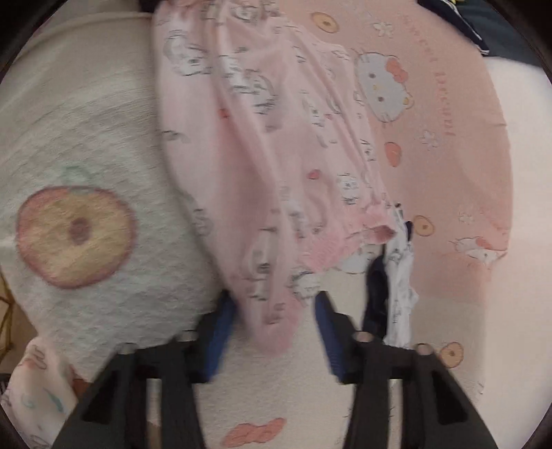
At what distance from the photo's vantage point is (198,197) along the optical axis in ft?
0.329

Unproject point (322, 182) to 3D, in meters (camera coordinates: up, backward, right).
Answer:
(0.046, -0.175, 0.042)

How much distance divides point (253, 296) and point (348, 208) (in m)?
0.145

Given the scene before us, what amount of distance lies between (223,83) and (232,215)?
85mm

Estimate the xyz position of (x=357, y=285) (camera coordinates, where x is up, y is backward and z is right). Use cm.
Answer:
(-6.1, -24.2, 10.3)

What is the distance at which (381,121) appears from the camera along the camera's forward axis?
0.376 meters

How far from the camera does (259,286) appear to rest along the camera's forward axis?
0.114 meters

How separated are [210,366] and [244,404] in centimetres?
8.4

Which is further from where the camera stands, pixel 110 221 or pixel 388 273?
pixel 388 273

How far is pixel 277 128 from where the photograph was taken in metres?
0.138

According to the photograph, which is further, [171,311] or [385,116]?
[385,116]

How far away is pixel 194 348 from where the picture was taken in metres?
0.068

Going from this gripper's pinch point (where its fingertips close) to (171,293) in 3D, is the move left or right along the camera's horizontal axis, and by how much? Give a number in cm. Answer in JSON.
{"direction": "left", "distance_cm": 5.0}

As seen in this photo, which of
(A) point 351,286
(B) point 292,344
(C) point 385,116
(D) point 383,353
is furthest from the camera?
(C) point 385,116

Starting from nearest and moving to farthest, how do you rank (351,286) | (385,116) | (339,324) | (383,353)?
(383,353) < (339,324) < (351,286) < (385,116)

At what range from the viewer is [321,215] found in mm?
174

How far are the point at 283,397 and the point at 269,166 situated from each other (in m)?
0.176

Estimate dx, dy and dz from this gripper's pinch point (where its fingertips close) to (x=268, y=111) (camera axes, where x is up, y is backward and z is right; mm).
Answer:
(125, -3, -5)

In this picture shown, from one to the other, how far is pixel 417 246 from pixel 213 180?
512 millimetres

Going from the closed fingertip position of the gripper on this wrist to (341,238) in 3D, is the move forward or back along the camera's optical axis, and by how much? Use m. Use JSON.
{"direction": "forward", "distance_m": 0.069}

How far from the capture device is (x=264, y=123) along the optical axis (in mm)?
130

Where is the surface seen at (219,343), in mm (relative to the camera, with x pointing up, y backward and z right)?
(-47, -81, -23)

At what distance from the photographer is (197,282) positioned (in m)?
0.101

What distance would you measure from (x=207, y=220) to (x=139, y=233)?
36 mm

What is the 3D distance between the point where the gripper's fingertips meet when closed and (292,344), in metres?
0.055

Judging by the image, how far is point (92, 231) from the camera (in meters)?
0.065

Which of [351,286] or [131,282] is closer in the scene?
[131,282]
